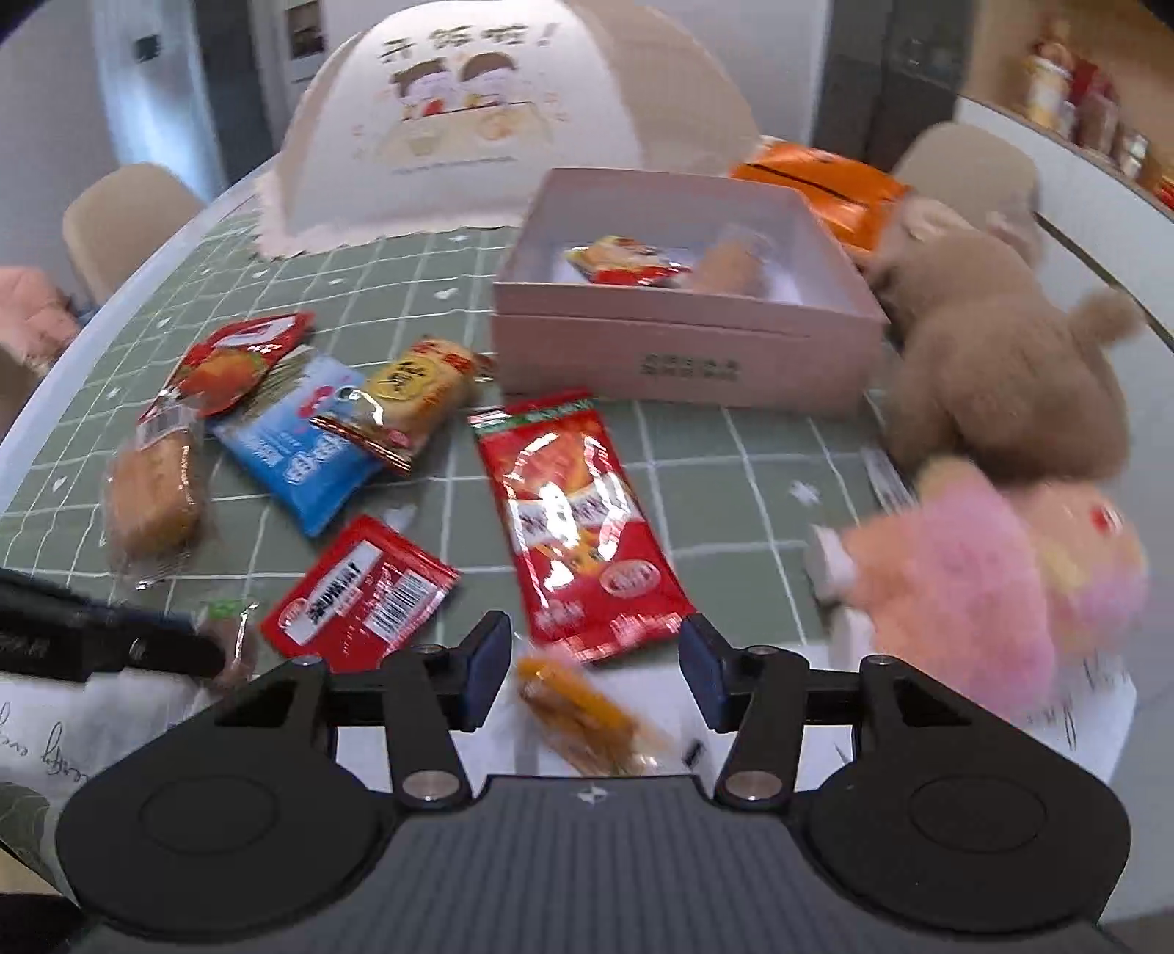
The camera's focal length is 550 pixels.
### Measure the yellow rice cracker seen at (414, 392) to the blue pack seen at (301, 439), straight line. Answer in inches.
About 3 in.

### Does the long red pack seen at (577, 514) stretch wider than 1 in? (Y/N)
Y.

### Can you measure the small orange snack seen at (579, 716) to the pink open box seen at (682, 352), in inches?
About 7 in.

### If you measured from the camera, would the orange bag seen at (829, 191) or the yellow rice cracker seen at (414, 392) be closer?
The yellow rice cracker.

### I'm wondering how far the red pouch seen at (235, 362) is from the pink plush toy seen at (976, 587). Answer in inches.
About 16 in.

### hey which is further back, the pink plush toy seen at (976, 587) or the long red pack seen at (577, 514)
The long red pack.

